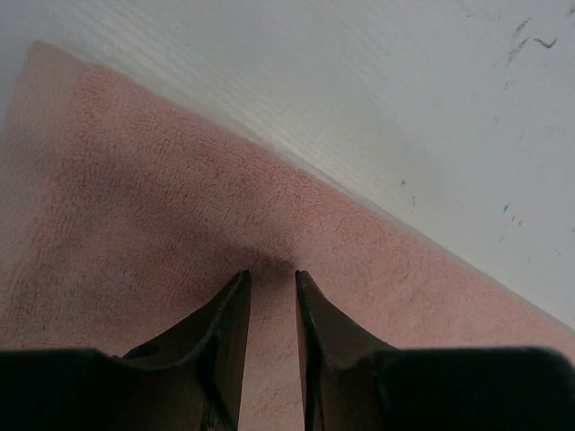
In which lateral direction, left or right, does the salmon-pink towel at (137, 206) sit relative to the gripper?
Left, judging by the image.

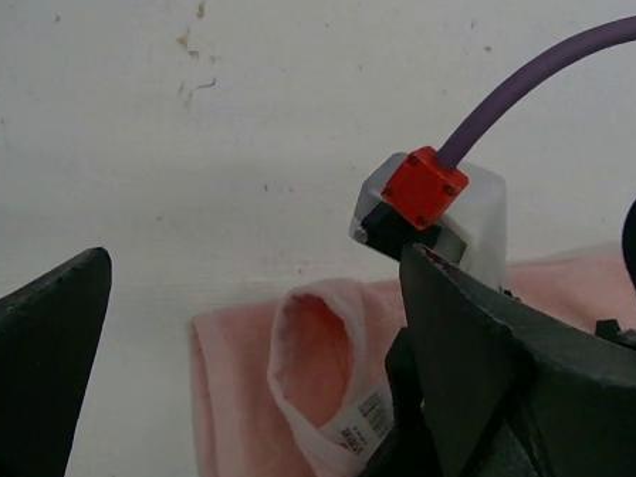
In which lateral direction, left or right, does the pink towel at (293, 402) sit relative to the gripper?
Right, judging by the image.

